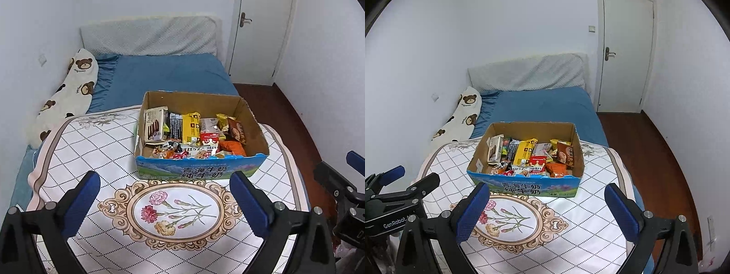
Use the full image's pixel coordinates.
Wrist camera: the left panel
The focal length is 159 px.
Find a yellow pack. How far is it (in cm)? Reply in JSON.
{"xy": [190, 128], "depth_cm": 47.2}
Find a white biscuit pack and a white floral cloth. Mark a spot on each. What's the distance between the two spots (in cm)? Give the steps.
White biscuit pack: pixel (153, 124), depth ≈ 45.1 cm
White floral cloth: pixel (101, 146), depth ≈ 43.6 cm
Gap in the image plane ≈ 16.6 cm
Depth gap = 45.1 − 43.6 = 1.5 cm
Total distance = √(gap in the image plane² + depth gap²) = √(16.6² + 1.5²) = 16.7 cm
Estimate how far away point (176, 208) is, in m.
0.357
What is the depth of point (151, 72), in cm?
135.2
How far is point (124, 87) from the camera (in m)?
1.214
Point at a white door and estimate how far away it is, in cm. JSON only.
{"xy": [263, 14], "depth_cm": 120.5}
